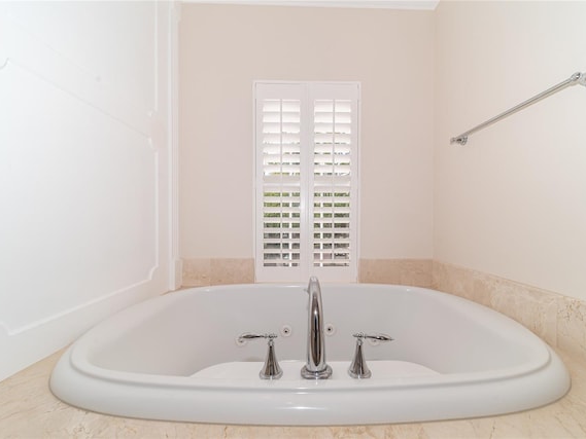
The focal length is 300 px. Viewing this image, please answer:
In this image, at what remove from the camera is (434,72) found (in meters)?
1.71

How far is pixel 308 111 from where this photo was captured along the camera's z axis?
174cm

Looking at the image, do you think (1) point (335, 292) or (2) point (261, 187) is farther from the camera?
(2) point (261, 187)

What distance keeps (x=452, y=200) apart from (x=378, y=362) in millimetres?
861

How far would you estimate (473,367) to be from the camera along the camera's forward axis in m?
0.93

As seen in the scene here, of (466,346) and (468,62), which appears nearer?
(466,346)

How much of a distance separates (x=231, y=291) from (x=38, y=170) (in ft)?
2.82

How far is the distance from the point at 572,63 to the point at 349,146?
40.6 inches

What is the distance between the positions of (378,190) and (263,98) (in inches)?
33.3

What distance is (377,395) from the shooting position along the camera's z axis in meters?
0.53

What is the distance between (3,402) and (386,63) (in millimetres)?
2006

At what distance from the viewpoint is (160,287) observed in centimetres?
150

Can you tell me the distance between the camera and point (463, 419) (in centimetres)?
52

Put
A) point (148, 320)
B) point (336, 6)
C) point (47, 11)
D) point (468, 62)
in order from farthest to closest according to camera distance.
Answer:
point (336, 6), point (468, 62), point (148, 320), point (47, 11)

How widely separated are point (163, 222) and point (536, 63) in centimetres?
166

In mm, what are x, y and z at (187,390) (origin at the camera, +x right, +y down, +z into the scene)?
(-189, 310, 561)

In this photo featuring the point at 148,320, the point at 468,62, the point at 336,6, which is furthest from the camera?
the point at 336,6

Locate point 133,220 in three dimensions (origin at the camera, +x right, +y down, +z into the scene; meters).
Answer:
(-0.65, 0.00, 1.28)

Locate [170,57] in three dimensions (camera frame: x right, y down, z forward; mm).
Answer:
(-647, -866, 1651)

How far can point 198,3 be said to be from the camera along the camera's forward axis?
1731 millimetres

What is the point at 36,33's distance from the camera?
0.83 meters

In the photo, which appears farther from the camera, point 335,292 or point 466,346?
point 335,292

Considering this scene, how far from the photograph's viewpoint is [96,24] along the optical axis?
3.47ft
